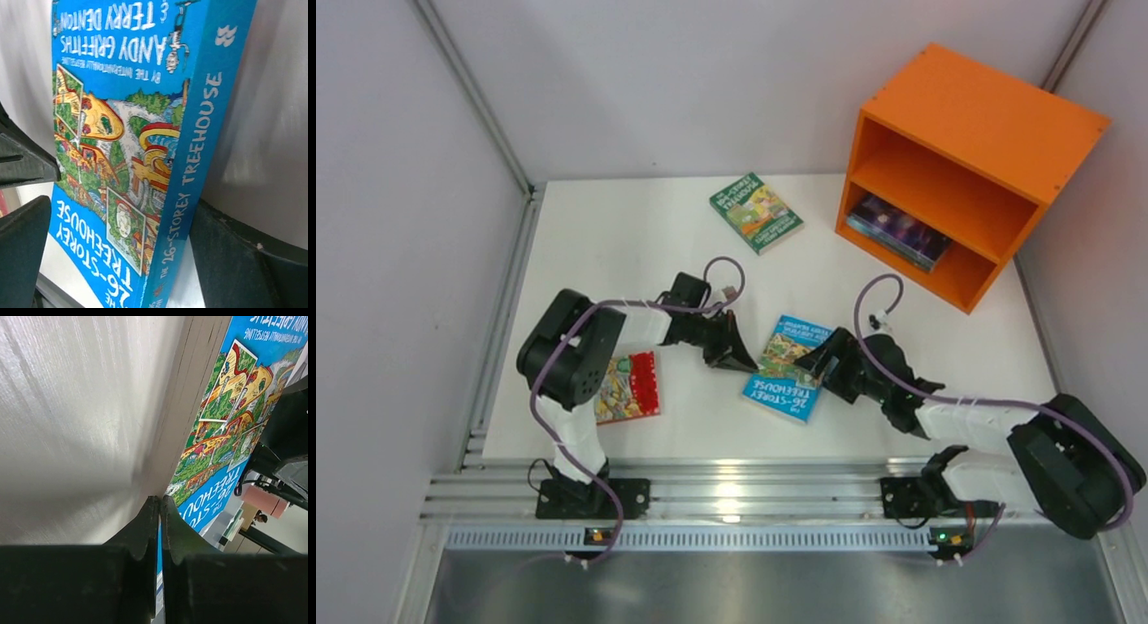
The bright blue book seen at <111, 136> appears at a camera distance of 14.5 cm.
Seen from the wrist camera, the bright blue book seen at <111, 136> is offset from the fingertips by 0.3 cm left.
